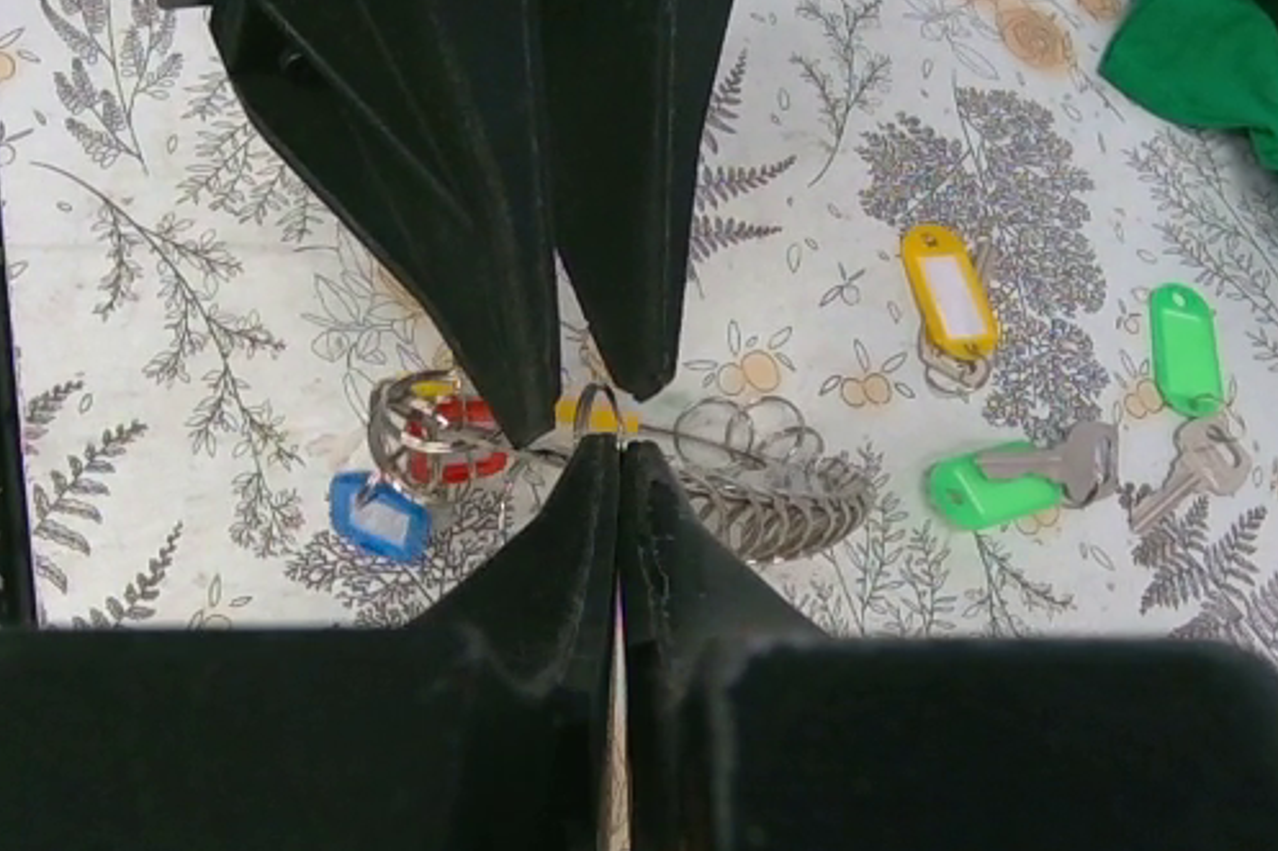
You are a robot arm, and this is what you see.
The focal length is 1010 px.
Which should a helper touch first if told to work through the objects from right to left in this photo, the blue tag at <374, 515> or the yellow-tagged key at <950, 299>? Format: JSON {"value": "the yellow-tagged key"}
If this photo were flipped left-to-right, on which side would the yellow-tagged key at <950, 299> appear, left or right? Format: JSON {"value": "left"}
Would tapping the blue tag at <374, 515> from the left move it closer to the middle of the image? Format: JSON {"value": "yes"}
